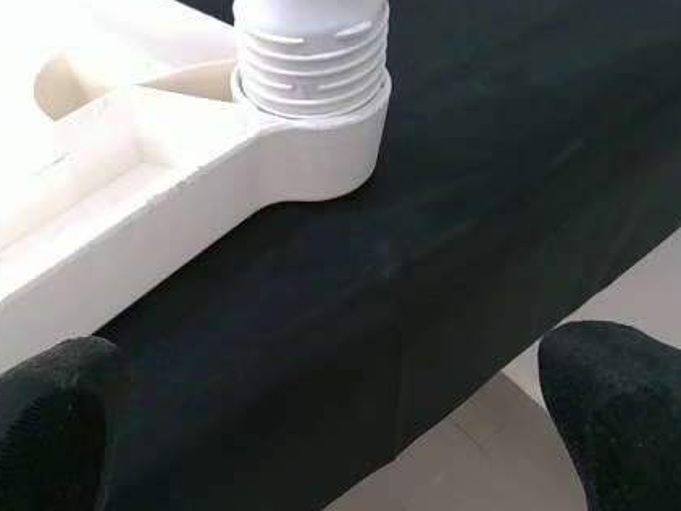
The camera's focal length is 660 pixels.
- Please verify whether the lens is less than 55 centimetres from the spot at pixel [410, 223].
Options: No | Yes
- Yes
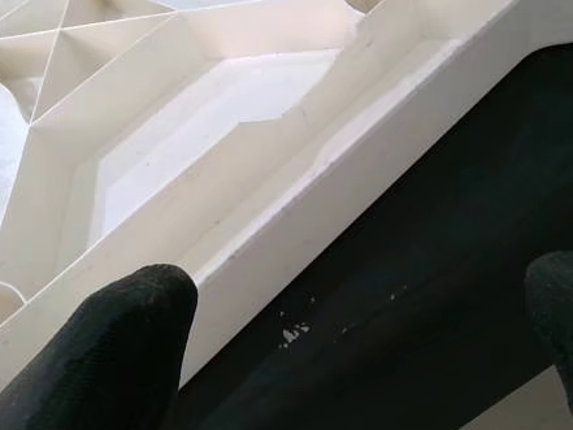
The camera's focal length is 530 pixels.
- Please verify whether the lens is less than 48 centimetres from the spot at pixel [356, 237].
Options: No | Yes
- Yes
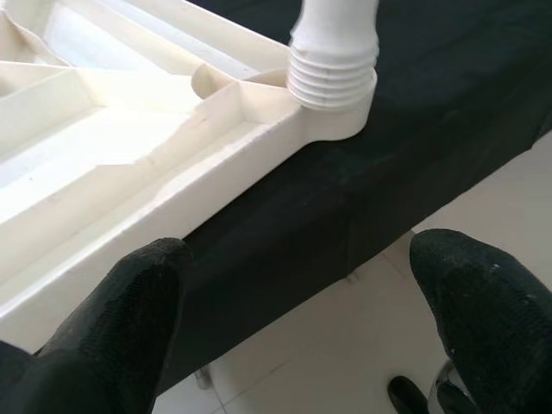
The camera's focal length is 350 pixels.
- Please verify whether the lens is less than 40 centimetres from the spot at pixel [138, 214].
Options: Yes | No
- Yes
